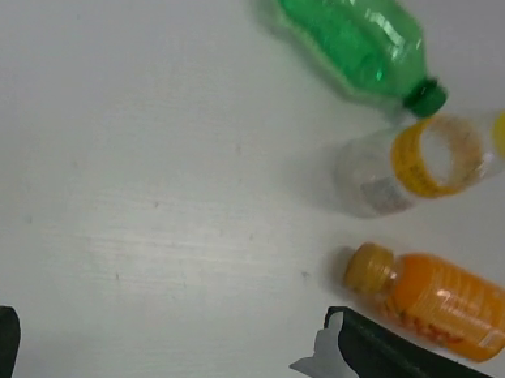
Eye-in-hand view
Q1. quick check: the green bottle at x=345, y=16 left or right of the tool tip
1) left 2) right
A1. 2

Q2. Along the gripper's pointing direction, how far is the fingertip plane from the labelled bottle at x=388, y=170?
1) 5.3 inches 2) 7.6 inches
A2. 2

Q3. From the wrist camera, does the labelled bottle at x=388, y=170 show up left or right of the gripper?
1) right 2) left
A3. 1

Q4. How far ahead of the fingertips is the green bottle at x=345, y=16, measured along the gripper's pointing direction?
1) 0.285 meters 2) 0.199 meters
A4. 1

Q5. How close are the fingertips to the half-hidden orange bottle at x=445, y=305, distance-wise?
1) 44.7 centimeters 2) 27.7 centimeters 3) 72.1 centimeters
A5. 2

